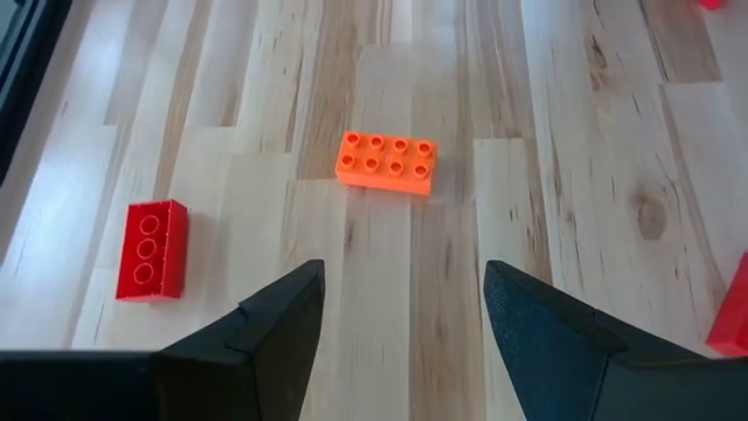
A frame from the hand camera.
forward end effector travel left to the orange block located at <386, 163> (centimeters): 14.8
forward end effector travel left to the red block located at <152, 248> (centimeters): 12.8
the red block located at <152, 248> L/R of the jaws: left
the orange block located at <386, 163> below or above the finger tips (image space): above
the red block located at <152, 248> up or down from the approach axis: down
